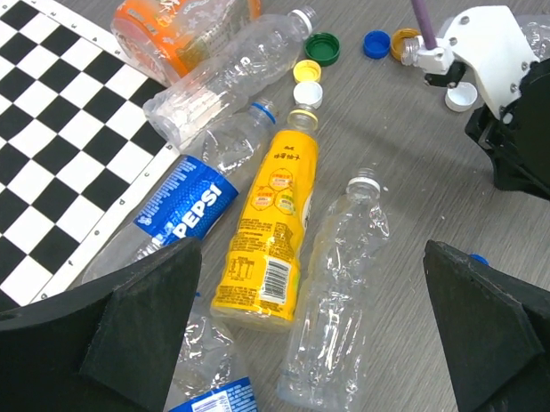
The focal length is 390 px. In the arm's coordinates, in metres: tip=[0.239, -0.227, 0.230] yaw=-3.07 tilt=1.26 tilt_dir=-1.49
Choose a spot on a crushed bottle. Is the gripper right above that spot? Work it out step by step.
Crushed bottle: pixel (336, 287)
Spot straight below the gripper: (322, 301)
Gap right in the image ≈ 0.012 m
Gap up in the image ≈ 0.010 m
Image right, in the arm's axes = (cos(yaw), sin(yaw)) = (cos(-3.07), sin(-3.07)) = (-0.997, -0.072)
Image up, in the arm's axes = (-sin(yaw), cos(yaw)) = (0.072, -0.997)
Move = gap right × image right + gap up × image up = 0.012 × (-0.997, -0.072) + 0.010 × (0.072, -0.997) = (-0.011, -0.011) m
Target = tip + move = (0.239, -0.227) + (-0.011, -0.011) = (0.228, -0.238) m
Length of the move = √((-0.011)² + (-0.011)²) = 0.016 m
Lined up (within 0.02 m)? 0.016 < 0.02, so yes
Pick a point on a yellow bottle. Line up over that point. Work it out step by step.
Yellow bottle: pixel (271, 234)
Spot straight below the gripper: (322, 301)
Gap right in the image ≈ -0.039 m
Gap up in the image ≈ 0.050 m
Image right, in the arm's axes = (cos(yaw), sin(yaw)) = (cos(-3.07), sin(-3.07)) = (-0.997, -0.072)
Image up, in the arm's axes = (-sin(yaw), cos(yaw)) = (0.072, -0.997)
Move = gap right × image right + gap up × image up = -0.039 × (-0.997, -0.072) + 0.050 × (0.072, -0.997) = (0.042, -0.047) m
Target = tip + move = (0.239, -0.227) + (0.042, -0.047) = (0.281, -0.274) m
Length of the move = √(0.042² + (-0.047)²) = 0.063 m
Lined up before the move (within 0.02 m)? 0.063 ≥ 0.02, so no
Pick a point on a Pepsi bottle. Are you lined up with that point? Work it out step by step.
Pepsi bottle: pixel (185, 207)
Spot straight below the gripper: (322, 301)
Gap right in the image ≈ -0.115 m
Gap up in the image ≈ 0.077 m
Image right, in the arm's axes = (cos(yaw), sin(yaw)) = (cos(-3.07), sin(-3.07)) = (-0.997, -0.072)
Image up, in the arm's axes = (-sin(yaw), cos(yaw)) = (0.072, -0.997)
Move = gap right × image right + gap up × image up = -0.115 × (-0.997, -0.072) + 0.077 × (0.072, -0.997) = (0.120, -0.068) m
Target = tip + move = (0.239, -0.227) + (0.120, -0.068) = (0.359, -0.295) m
Length of the move = √(0.120² + (-0.068)²) = 0.138 m
Lined up (within 0.02 m)? 0.138 ≥ 0.02, so no
